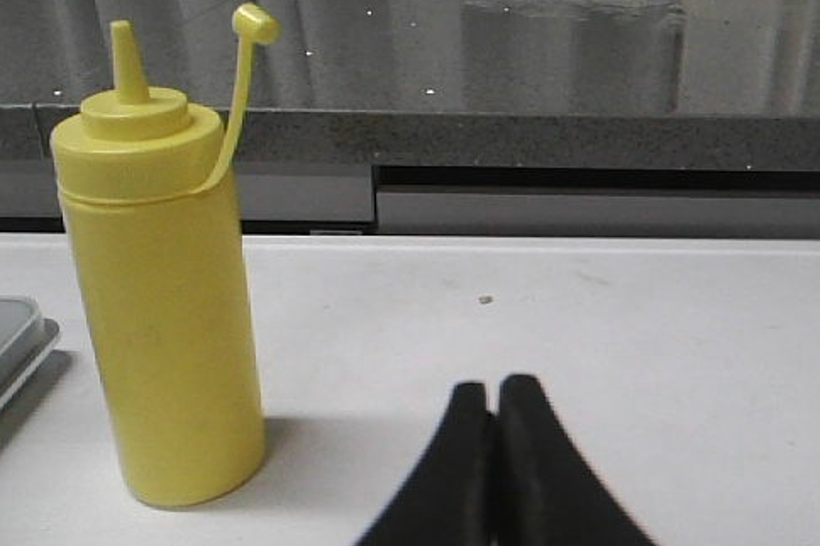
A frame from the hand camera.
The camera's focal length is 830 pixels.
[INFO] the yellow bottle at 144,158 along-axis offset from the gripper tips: 18.8 cm
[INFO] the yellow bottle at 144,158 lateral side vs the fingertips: left
